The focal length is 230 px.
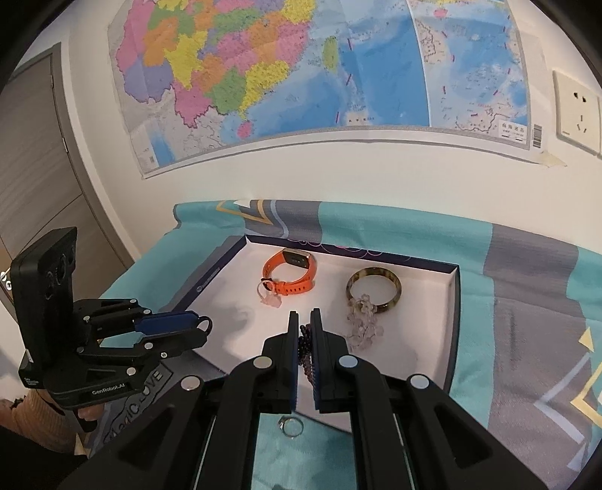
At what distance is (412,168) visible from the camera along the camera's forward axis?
251mm

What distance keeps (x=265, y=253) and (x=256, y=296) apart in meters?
0.081

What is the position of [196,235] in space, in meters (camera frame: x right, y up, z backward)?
(-0.237, 0.057, -0.477)

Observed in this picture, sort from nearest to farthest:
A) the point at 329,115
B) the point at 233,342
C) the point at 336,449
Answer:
the point at 336,449 → the point at 233,342 → the point at 329,115

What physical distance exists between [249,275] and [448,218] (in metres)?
0.282

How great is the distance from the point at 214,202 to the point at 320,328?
444 millimetres

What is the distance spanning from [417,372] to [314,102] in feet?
1.080

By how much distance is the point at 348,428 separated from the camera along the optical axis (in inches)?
5.73

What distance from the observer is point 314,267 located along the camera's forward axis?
0.929 feet

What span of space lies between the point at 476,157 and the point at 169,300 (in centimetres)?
46.9

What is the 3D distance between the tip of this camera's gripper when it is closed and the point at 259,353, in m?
0.116

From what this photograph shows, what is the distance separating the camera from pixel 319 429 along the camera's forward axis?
151 mm

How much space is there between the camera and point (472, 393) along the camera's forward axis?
0.133 m

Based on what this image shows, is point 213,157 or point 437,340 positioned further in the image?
point 213,157

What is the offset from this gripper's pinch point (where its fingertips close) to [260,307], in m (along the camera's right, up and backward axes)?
(-0.051, -0.019, -0.138)

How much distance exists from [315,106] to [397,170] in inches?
5.42

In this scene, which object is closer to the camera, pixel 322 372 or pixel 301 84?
pixel 322 372

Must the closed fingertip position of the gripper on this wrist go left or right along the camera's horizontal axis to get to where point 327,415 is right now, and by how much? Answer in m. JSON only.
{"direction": "right", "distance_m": 0.020}

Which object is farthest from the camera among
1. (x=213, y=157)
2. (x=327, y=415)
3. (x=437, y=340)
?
(x=213, y=157)

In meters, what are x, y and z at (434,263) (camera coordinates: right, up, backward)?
(0.142, -0.003, -0.220)

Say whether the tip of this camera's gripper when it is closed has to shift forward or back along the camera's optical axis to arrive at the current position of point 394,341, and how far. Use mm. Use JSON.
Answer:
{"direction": "forward", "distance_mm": 68}

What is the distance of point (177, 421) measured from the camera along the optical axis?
4.5cm

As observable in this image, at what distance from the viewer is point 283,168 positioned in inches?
13.69

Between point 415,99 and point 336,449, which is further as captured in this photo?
point 415,99

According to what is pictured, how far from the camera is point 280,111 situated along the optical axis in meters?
0.281

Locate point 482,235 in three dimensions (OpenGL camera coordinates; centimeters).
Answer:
(23.2, 3.2, -22.9)

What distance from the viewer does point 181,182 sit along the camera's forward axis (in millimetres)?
506
